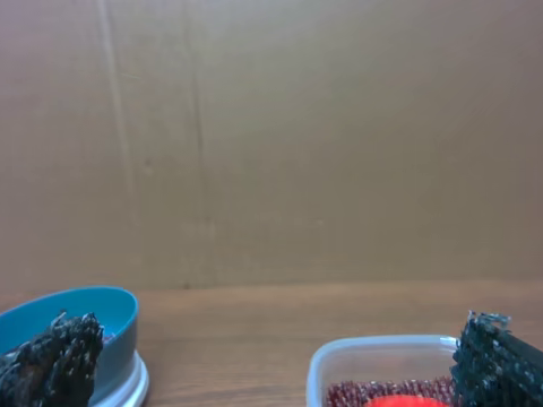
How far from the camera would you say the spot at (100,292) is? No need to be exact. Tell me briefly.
Roughly 456 millimeters from the viewpoint.

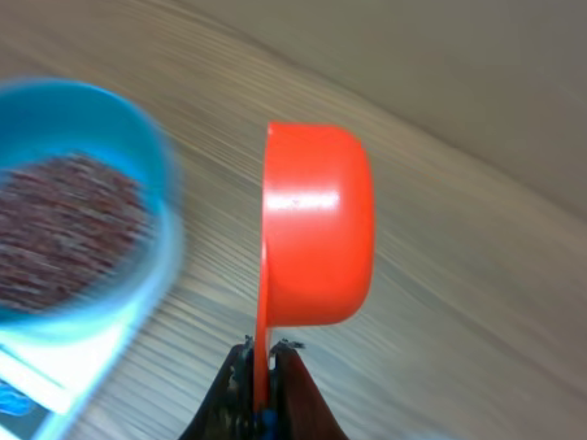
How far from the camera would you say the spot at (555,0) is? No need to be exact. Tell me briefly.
Roughly 579 millimeters from the viewpoint.

